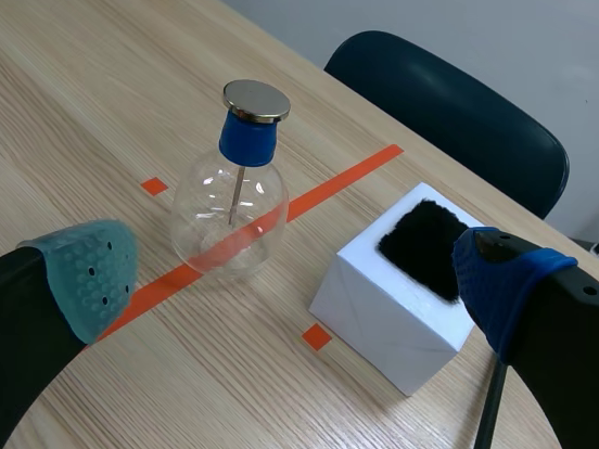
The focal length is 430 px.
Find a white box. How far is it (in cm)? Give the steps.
Location: (398, 323)
Edge pixels: (358, 235), (469, 331)
Size in the image = √((469 − 358)² + (331 − 235)²) = 147 px
True size ≈ 10.9 cm
Distance from the camera = focal length × true size / size in the image = 430 × 10.9 / 147 = 31.9 cm
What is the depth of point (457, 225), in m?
0.38
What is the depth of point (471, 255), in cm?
10.9
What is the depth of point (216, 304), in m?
0.35
